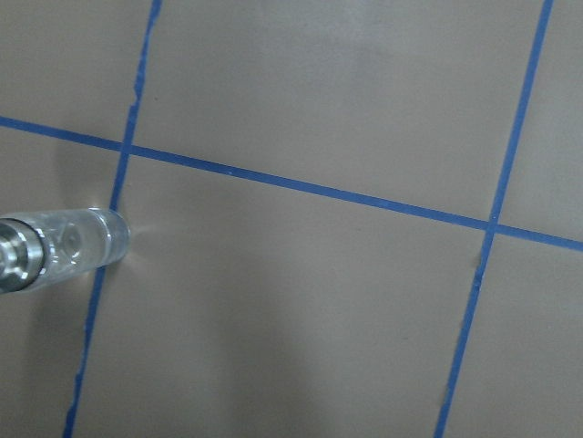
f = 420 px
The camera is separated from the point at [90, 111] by 17.4 inches.
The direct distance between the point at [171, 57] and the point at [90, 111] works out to 4.0 inches.
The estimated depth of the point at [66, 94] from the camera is 17.4 inches.
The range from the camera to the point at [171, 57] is 17.3 inches.
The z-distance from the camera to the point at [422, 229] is 18.0 inches.
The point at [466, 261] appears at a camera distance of 18.1 inches.
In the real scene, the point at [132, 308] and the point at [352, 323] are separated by 9.5 inches, point to point.
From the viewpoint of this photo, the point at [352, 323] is 18.2 inches away.
